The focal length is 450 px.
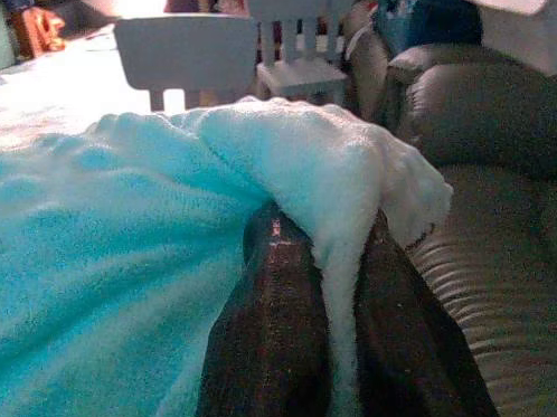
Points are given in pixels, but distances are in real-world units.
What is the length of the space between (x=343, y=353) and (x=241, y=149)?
5.6 centimetres

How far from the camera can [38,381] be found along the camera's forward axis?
8.0 centimetres

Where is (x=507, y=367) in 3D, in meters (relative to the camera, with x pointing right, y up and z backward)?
(0.265, -0.184, -0.535)

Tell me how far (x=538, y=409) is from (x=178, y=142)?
53.1 cm

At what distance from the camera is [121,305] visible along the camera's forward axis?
92 millimetres

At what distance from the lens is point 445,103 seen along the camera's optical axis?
871 millimetres

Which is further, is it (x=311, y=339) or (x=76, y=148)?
(x=76, y=148)

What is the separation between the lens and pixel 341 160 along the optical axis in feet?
0.267

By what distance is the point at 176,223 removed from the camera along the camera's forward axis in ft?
0.340

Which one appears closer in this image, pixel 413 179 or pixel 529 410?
pixel 413 179

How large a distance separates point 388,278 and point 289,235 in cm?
1.9

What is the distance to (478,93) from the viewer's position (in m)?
0.873

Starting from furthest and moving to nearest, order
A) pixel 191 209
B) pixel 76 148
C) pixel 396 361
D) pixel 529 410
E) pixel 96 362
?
pixel 529 410
pixel 76 148
pixel 191 209
pixel 96 362
pixel 396 361

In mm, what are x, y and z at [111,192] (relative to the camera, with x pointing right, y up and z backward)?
(-39, 4, -108)

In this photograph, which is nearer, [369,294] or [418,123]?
[369,294]

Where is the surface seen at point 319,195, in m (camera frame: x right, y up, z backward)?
(0.007, 0.002, -0.079)

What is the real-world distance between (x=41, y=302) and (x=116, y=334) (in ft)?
0.052

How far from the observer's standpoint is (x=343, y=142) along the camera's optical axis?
0.293 ft

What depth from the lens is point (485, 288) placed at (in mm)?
629

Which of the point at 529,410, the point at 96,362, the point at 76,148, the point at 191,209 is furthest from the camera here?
the point at 529,410

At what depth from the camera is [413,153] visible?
0.128 m

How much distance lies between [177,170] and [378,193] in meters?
0.056
